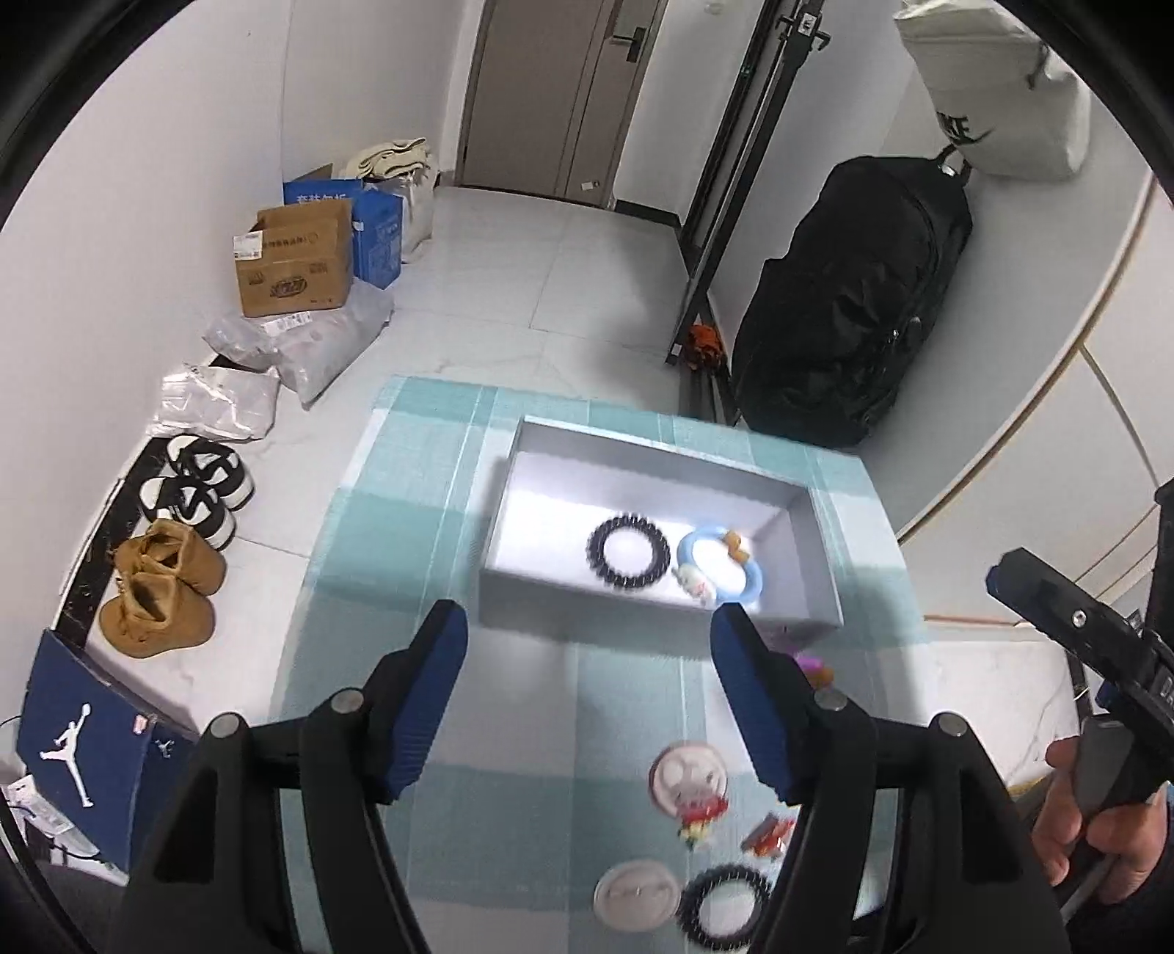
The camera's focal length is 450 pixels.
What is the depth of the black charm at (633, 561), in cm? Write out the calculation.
Actual size ≈ 4.7 cm
Endpoints: (609, 520), (648, 585)
Size in pixels = sqrt((648 - 609)^2 + (585 - 520)^2) = 76 px
Depth = focal length * actual size / size in pixels = 450 * 4.7 / 76 = 27.8 cm
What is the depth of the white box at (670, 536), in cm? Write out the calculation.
Actual size ≈ 11.3 cm
Endpoints: (651, 651), (686, 450)
Size in pixels = sqrt((686 - 651)^2 + (651 - 450)^2) = 204 px
Depth = focal length * actual size / size in pixels = 450 * 11.3 / 204 = 24.9 cm
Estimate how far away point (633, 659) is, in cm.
23.2
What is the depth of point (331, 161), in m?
0.917
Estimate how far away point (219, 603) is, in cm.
54.2
